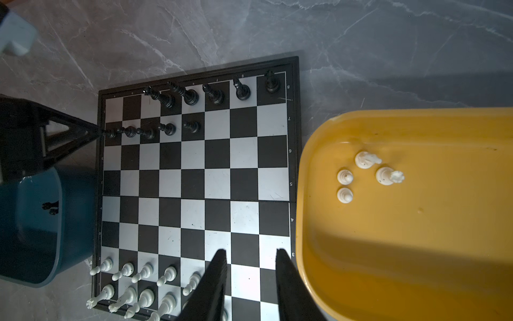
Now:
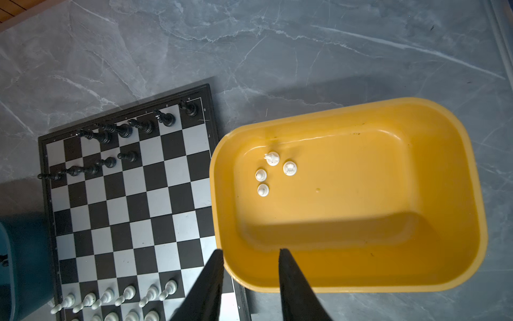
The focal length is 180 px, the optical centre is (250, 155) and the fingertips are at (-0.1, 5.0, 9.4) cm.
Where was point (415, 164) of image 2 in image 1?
out of view
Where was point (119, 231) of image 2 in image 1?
[168, 205]
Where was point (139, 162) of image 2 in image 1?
[201, 135]
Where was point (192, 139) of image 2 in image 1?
[268, 119]
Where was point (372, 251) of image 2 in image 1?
[495, 307]
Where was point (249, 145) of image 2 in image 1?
[339, 138]
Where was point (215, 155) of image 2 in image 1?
[311, 142]
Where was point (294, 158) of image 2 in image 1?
[393, 165]
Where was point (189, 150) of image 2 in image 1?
[261, 131]
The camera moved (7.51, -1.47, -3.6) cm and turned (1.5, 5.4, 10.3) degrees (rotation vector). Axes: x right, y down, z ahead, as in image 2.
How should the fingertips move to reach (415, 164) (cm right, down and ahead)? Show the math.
Same point in image 1: out of view, so can't triangulate
Depth by eye: about 21.2 cm
Right of the camera = (x - centre x) * depth / focal length = (415 - 250) * 21.2 / 180 = 19.4 cm
Down from the camera = (y - centre y) * depth / focal length = (164 - 155) * 21.2 / 180 = 1.1 cm
From the fingertips = (right, down, depth) - fingertips = (19.4, 1.1, 21.2) - (-0.1, 5.0, 9.4) = (19.5, -3.9, 11.8) cm
Between the fingers? no
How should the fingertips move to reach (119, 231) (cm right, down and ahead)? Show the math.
Same point in image 1: (168, 205)
Lens distortion: small
Corrected for the turn = (168, 205) rotated by (-1.5, -5.4, -10.3) degrees = (157, 229)
Shift in x = 157 - 119 = 38 px
Pixels from centre = 157 - 250 = -93 px
Depth = (focal length * move right - pixels from centre * move ahead) / shift = (180 * 7.51 - (-93) * (-3.6)) / 38 = (1351.8 - 334.8) / 38 = 1017 / 38 = 26.8 cm
Right of the camera: about -19.5 cm
Down from the camera: about 10.5 cm
From the fingertips = (right, down, depth) - fingertips = (-19.5, 10.5, 26.8) - (-0.1, 5.0, 9.4) = (-19.4, 5.5, 17.4) cm
Between the fingers? no
